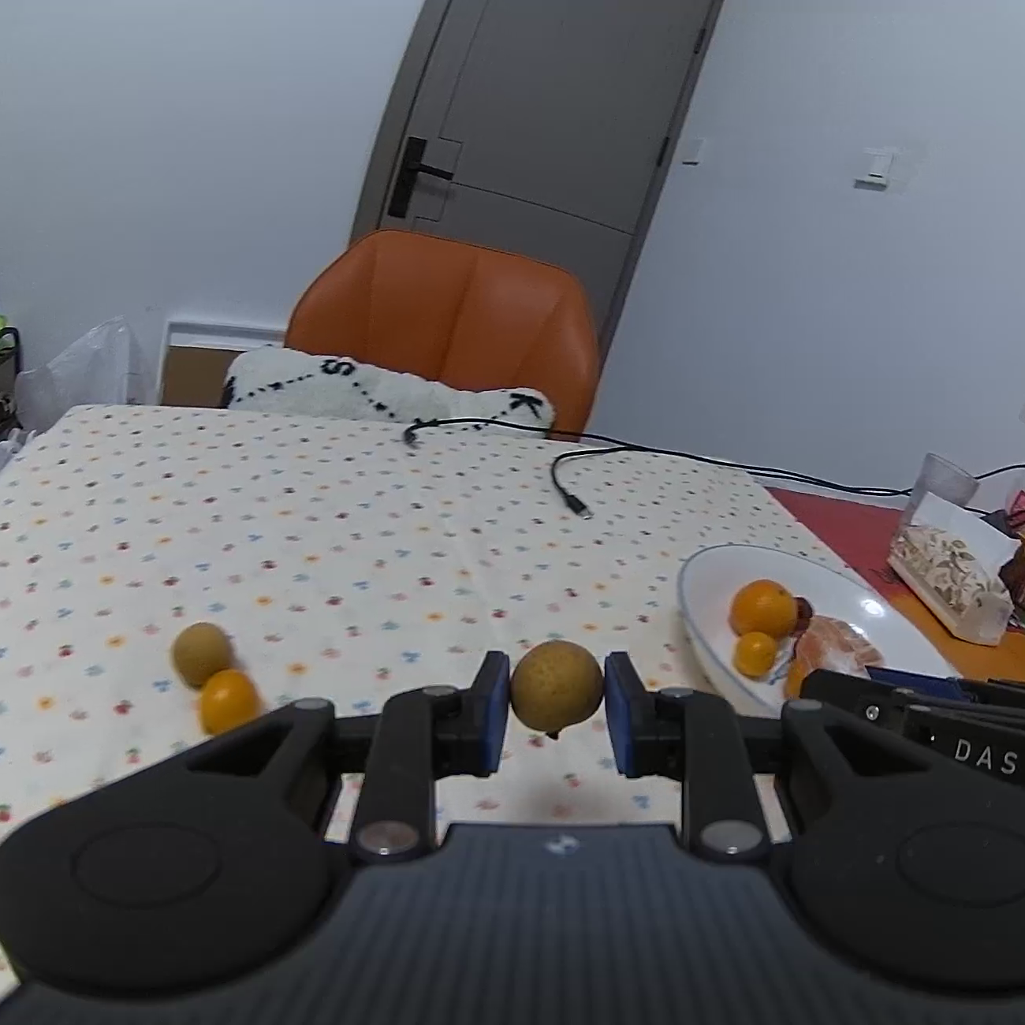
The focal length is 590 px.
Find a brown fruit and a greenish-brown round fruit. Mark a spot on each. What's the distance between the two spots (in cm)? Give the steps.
Brown fruit: at (201, 649), depth ≈ 20.2 cm
Greenish-brown round fruit: at (556, 684), depth ≈ 14.6 cm
Difference across the image ≈ 14.4 cm
Depth difference = 20.2 - 14.6 = 5.6 cm
Straight-line distance = √(difference across the image² + depth difference²) = √(14.4² + 5.6²) = 15.5 cm
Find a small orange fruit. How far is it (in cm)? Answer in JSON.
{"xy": [227, 698], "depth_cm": 18.8}
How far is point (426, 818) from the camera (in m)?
0.065
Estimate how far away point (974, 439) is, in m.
0.823
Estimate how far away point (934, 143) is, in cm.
81.6
